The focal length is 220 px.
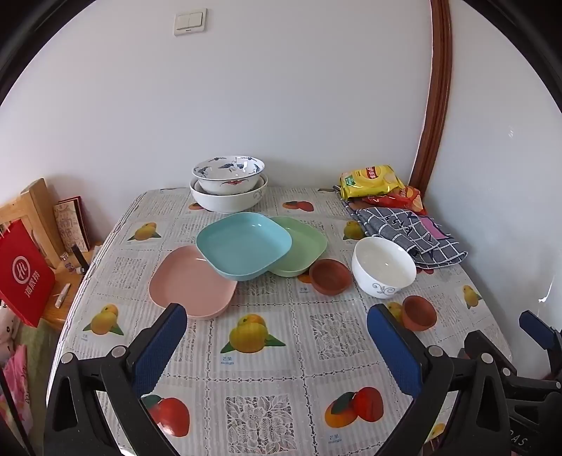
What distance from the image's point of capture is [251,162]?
1.831 ft

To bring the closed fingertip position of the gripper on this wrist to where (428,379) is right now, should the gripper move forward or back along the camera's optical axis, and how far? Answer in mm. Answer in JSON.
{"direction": "back", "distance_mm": 83}

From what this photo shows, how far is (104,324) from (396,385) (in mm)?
456

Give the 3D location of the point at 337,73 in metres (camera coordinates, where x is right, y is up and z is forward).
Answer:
(0.174, 0.499, 0.465)

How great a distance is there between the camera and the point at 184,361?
239mm

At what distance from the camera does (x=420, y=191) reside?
693 mm

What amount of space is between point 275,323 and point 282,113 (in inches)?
21.30

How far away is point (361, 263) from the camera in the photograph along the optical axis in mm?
378

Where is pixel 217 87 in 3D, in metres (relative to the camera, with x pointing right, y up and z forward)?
(-0.163, 0.428, 0.460)

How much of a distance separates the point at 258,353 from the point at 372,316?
0.213 m

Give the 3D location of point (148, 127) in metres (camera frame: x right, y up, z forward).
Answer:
(-0.383, 0.346, 0.485)

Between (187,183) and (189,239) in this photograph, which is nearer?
(189,239)

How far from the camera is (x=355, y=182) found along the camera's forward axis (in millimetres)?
568

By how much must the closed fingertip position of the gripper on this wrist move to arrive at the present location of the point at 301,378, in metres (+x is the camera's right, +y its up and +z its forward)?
(0.030, -0.138, 0.109)

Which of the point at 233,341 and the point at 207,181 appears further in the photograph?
the point at 207,181

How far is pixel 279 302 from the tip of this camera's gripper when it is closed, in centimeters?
21.2

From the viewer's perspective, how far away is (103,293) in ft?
0.965

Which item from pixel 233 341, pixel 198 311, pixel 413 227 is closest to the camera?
pixel 233 341

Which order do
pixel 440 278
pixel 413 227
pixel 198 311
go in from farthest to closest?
pixel 413 227 > pixel 440 278 > pixel 198 311

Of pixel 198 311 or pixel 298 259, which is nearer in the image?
pixel 198 311

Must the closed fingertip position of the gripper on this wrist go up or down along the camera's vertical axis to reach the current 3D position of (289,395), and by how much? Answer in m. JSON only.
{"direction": "down", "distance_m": 0.152}

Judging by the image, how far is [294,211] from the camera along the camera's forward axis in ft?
1.788

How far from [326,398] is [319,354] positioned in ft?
0.217

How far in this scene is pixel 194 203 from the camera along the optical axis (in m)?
0.541

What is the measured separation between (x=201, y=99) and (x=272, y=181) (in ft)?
1.102

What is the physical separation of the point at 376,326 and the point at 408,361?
0.102 ft

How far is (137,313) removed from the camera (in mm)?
283
